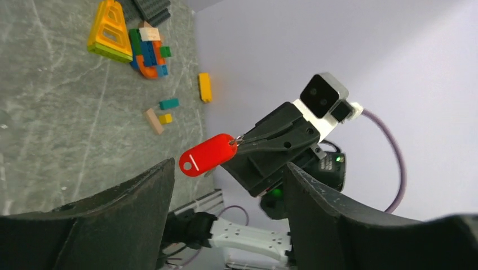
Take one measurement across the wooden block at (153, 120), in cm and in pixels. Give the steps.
True span ≈ 7.3 cm
Opposite edges: (147, 110), (160, 133)
Span in the image = √((160 − 147)² + (133 − 110)²) = 26 px
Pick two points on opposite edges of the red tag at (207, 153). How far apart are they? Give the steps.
True span ≈ 2.1 cm
Opposite edges: (201, 142), (214, 167)
Span in the image = √((214 − 201)² + (167 − 142)²) = 28 px
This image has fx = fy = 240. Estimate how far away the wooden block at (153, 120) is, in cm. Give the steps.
Depth = focal length × true span / span in the image = 240 × 7.3 / 26 = 67.4 cm
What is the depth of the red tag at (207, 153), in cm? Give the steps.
Depth = focal length × true span / span in the image = 240 × 2.1 / 28 = 18.0 cm
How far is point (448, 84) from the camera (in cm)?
65.4
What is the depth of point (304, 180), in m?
0.11
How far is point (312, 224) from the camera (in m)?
0.09
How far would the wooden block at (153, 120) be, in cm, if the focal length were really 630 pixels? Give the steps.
Depth = focal length × true span / span in the image = 630 × 7.3 / 26 = 176.9 cm
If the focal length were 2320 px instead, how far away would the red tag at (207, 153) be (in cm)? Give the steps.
Depth = focal length × true span / span in the image = 2320 × 2.1 / 28 = 174.0 cm
